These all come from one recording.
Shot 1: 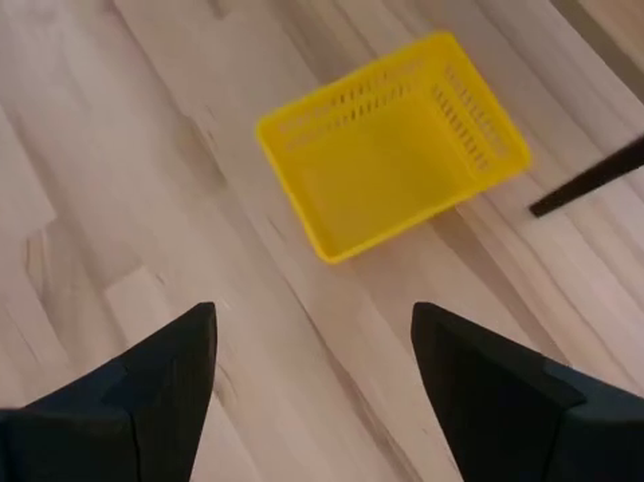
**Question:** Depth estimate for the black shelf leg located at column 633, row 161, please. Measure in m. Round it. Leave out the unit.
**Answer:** 0.24

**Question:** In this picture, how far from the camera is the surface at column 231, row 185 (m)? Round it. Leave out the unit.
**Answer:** 0.36

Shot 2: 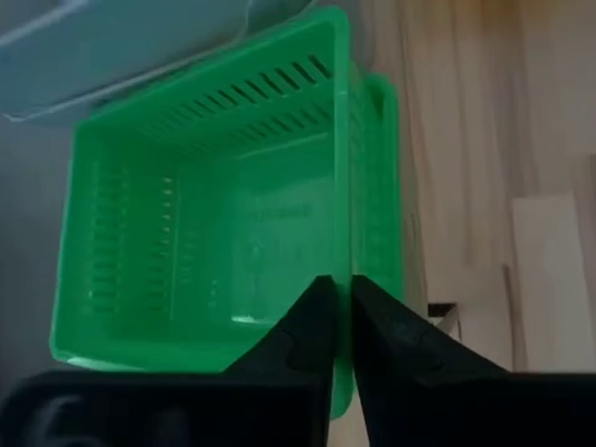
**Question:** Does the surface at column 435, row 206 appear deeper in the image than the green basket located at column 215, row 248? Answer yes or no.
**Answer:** Yes

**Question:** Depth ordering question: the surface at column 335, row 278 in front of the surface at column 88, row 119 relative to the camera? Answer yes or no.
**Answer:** Yes

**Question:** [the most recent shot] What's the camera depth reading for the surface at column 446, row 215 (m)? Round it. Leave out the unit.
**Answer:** 0.32

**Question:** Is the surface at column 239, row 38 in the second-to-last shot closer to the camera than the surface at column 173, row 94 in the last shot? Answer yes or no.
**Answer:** No

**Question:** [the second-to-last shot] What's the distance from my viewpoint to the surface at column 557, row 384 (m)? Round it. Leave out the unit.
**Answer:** 0.07

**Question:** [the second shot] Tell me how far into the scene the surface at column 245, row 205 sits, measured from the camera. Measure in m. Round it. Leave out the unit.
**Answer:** 0.20

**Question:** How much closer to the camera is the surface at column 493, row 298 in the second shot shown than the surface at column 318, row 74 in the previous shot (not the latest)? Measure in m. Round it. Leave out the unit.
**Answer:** 0.07

